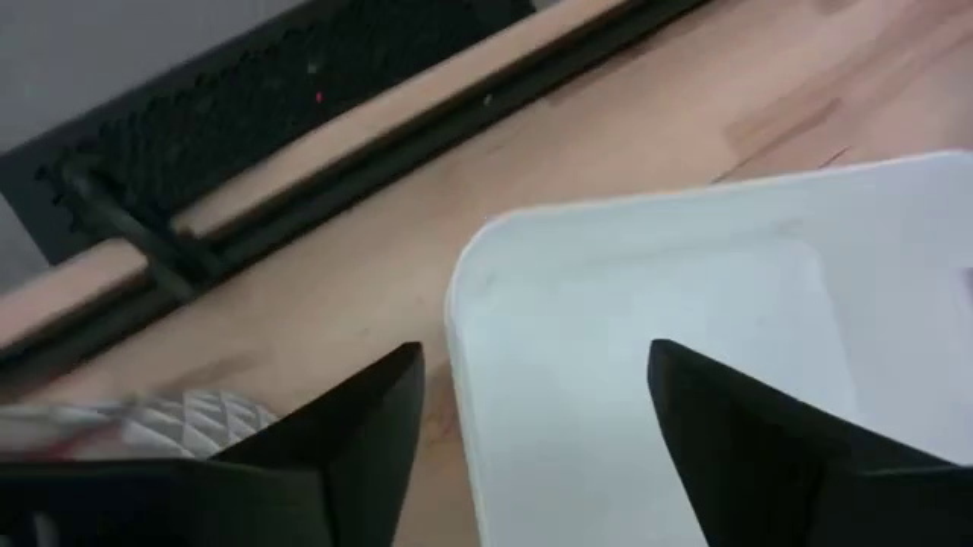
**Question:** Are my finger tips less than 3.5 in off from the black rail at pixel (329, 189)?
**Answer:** Nope

